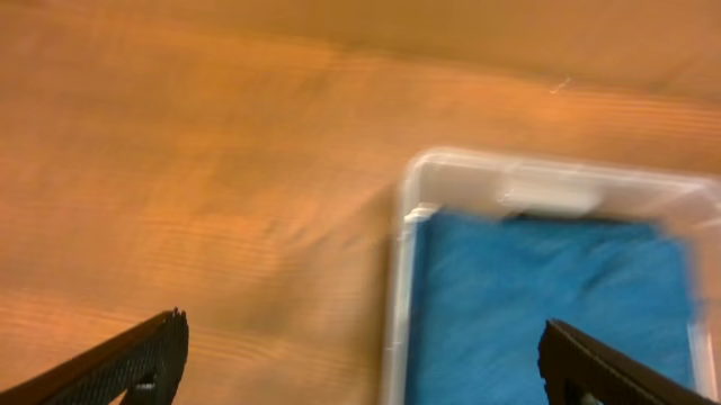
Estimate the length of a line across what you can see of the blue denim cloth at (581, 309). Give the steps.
True size ~ 21.9 cm
Endpoints: (413, 307), (692, 311)
Apparent size = sqrt((692 - 413)**2 + (311 - 307)**2) = 279 px
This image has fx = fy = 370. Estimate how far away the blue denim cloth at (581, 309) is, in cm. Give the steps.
Distance = focal length * true size / apparent size = 370 * 21.9 / 279 = 29.0 cm
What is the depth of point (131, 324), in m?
0.386
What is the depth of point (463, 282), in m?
0.288
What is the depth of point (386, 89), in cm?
47.5
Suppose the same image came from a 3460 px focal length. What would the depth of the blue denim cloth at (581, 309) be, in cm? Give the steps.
Distance = focal length * true size / apparent size = 3460 * 21.9 / 279 = 271.6 cm
